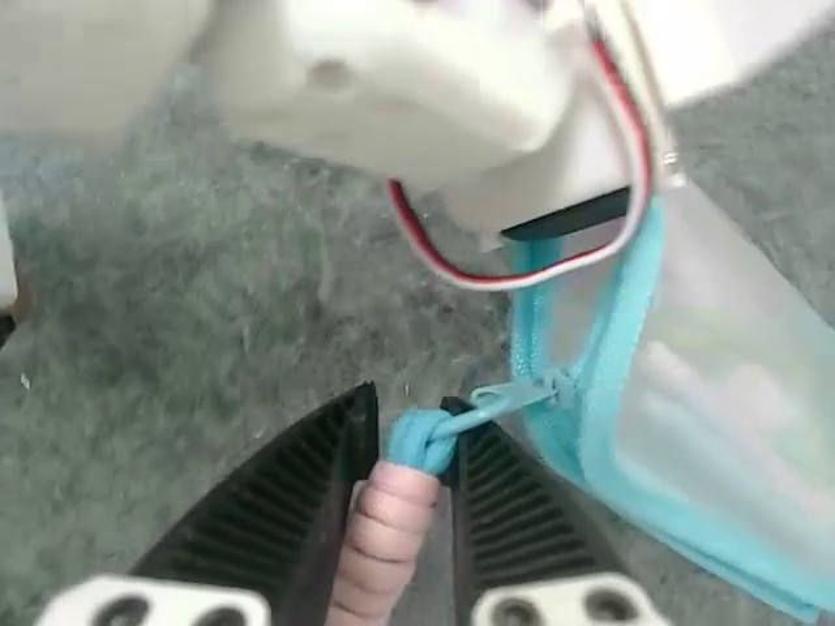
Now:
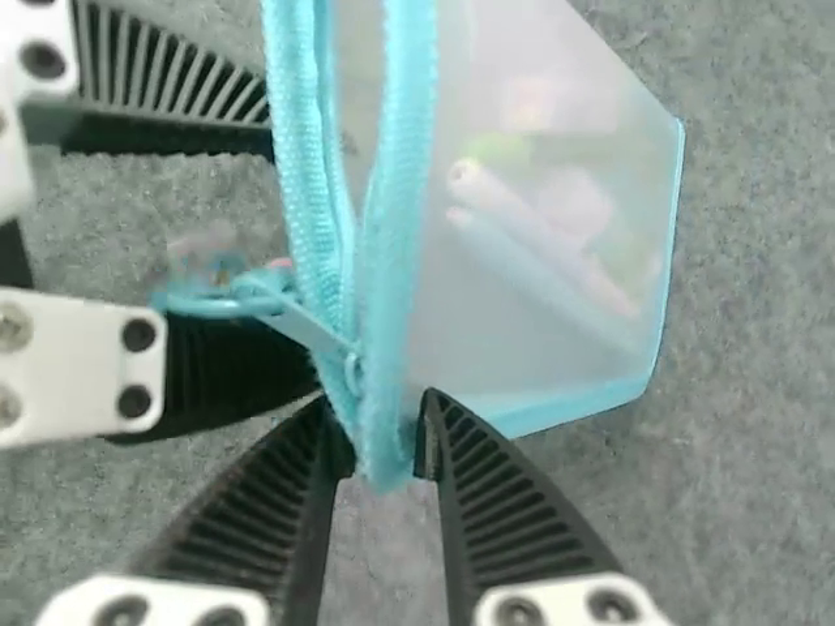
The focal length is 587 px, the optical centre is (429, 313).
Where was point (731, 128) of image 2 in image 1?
out of view
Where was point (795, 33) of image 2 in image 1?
out of view
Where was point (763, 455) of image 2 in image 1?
out of view
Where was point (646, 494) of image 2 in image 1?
out of view
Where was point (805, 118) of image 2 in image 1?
out of view
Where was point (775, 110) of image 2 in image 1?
out of view
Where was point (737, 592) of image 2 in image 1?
out of view
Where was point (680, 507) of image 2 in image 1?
out of view
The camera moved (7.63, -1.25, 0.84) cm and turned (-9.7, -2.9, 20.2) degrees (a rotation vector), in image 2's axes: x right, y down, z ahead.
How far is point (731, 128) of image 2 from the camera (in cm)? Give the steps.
In image 1: out of view, so can't triangulate
Depth ≈ 29.4 cm
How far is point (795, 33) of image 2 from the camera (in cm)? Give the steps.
In image 1: out of view, so can't triangulate
Depth ≈ 30.4 cm
